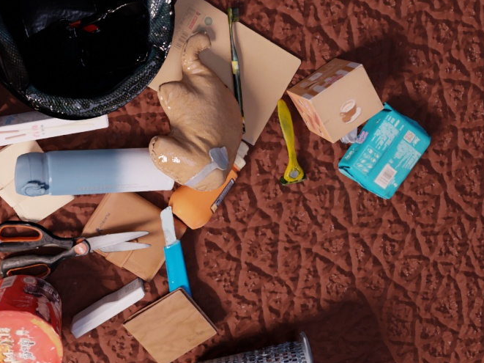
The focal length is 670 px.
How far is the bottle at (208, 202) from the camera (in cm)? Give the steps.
Edges: (168, 204), (248, 147)
Physical size across the view ~ 14.6 cm
Size in the image = sqrt((248 - 168)**2 + (204 - 147)**2) = 98 px
Depth = focal length * physical size / size in the image = 670 * 14.6 / 98 = 99.8 cm
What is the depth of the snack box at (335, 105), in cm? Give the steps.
Edges: (303, 120), (368, 76)
Physical size across the view ~ 11.6 cm
Size in the image = sqrt((368 - 303)**2 + (120 - 76)**2) = 78 px
Depth = focal length * physical size / size in the image = 670 * 11.6 / 78 = 99.6 cm
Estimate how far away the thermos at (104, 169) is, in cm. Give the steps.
Edges: (14, 185), (173, 180)
Physical size across the view ~ 22.2 cm
Size in the image = sqrt((173 - 14)**2 + (185 - 180)**2) = 159 px
Depth = focal length * physical size / size in the image = 670 * 22.2 / 159 = 93.5 cm
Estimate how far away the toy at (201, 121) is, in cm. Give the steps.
Edges: (205, 33), (182, 185)
Physical size across the view ~ 21.6 cm
Size in the image = sqrt((205 - 182)**2 + (185 - 33)**2) = 154 px
Depth = focal length * physical size / size in the image = 670 * 21.6 / 154 = 94.0 cm
